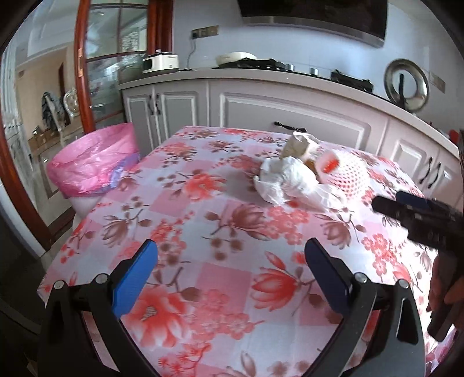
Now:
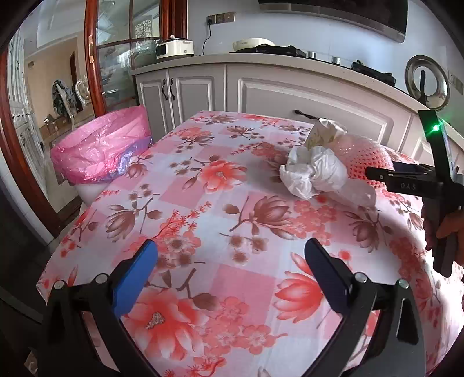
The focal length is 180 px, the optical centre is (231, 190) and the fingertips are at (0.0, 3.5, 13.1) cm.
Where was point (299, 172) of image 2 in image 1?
[270, 181]
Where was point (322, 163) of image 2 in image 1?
[290, 172]
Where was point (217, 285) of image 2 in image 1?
[201, 280]
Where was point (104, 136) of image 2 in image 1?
[98, 152]
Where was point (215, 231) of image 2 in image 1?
[199, 235]
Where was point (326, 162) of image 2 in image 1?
[295, 171]
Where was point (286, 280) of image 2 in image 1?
[261, 275]
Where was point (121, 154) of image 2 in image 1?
[112, 169]
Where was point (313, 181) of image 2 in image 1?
[284, 188]
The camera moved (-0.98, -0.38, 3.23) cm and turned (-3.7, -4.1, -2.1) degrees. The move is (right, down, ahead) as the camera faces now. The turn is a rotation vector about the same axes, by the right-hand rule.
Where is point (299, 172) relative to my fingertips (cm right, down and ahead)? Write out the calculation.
In image 1: (270, 181)
Lens distortion: too large to triangulate
Depth by eye: about 20.4 cm
Right of the camera: about 8.1 cm
Down from the camera: about -2.2 cm
From the fingertips = (right, down, depth) - fingertips = (8.1, -2.2, 20.4) - (0.0, 3.5, 13.1) = (8.1, -5.7, 7.3) cm
Between the fingers? no
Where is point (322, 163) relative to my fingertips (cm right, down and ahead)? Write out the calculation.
In image 1: (290, 172)
Lens distortion: too large to triangulate
Depth by eye: about 18.8 cm
Right of the camera: about 10.5 cm
Down from the camera: about -3.2 cm
From the fingertips = (right, down, depth) - fingertips = (10.5, -3.2, 18.8) - (0.0, 3.5, 13.1) = (10.5, -6.7, 5.7) cm
Between the fingers? no
